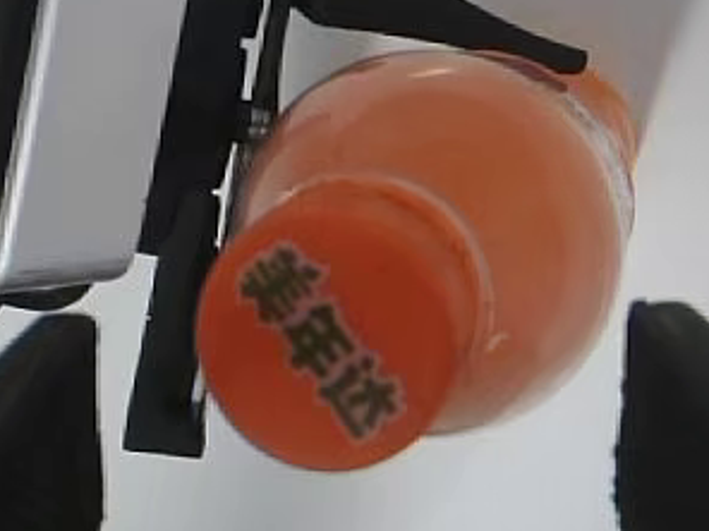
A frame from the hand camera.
### Which is farther from the spot the photo was taken from, the spot at pixel [353, 302] or the spot at pixel [432, 472]?
the spot at pixel [432, 472]

### Depth to the spot at pixel [413, 367], please. Answer in cm. Don't use digits.
twelve centimetres

### Which has the larger distance to the camera, the spot at pixel [453, 197] or the spot at pixel [602, 438]?
the spot at pixel [602, 438]

### what is distance between the spot at pixel [453, 197] and the spot at pixel [73, 340]
Answer in cm. Don't use digits.
five centimetres

### Checking: how far is the spot at pixel [295, 426] from my camera right now in cm? Don't use digits.
thirteen centimetres

### What is the depth value of the spot at pixel [73, 340] in cm? Don't use digits.
eleven centimetres

